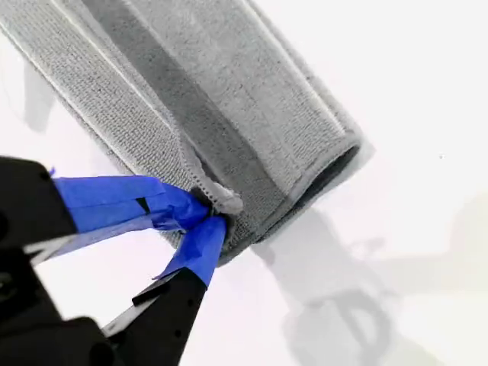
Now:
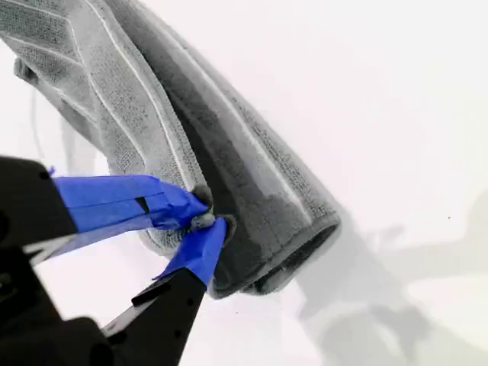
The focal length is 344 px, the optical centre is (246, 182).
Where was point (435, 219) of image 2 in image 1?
[422, 157]
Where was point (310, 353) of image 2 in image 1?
[271, 293]
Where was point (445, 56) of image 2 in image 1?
out of view
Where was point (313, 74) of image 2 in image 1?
out of view
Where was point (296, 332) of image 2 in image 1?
[260, 270]
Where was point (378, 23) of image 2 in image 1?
out of view
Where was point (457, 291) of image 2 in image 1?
[433, 237]
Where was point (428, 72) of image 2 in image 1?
out of view
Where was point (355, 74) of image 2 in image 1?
out of view
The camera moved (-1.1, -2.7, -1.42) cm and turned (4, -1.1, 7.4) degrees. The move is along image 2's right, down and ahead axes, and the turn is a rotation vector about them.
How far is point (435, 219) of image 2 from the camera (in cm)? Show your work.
Match in image 1: (422, 157)
Lens distortion: small
Without the rotation = (422, 157) rotated by (-4, 1.1, -7.4) degrees = (426, 158)
Disparity in y = 158 - 219 = -61 px
Pixels from centre = 158 - 182 = -24 px
Depth = (focal length · move down - pixels from centre · move ahead) / disparity = (344 · (-2.7) - (-24) · (-1.42)) / (-61) = (-928.8 - 34.08) / (-61) = -962.88 / (-61) = 15.8 cm
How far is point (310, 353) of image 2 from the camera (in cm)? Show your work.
Match in image 1: (271, 293)
Lens distortion: small
Without the rotation = (271, 293) rotated by (-4, 1.1, -7.4) degrees = (294, 316)
Disparity in y = 316 - 353 = -37 px
Pixels from centre = 316 - 182 = 134 px
Depth = (focal length · move down - pixels from centre · move ahead) / disparity = (344 · (-2.7) - 134 · (-1.42)) / (-37) = (-928.8 - (-190.28)) / (-37) = -738.52 / (-37) = 20.0 cm
